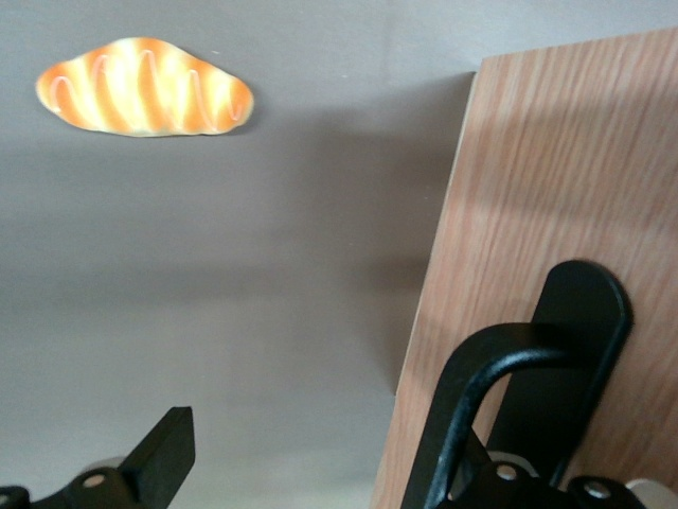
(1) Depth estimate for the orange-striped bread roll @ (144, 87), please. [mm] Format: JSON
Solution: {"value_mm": 266}
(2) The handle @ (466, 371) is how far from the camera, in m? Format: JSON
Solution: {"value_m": 0.132}
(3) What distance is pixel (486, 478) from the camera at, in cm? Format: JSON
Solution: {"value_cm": 10.0}
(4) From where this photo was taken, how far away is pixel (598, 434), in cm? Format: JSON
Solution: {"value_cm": 12.6}
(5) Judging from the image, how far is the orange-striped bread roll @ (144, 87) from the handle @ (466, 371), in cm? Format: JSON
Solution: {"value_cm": 26.2}
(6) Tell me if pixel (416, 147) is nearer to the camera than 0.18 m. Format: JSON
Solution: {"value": false}
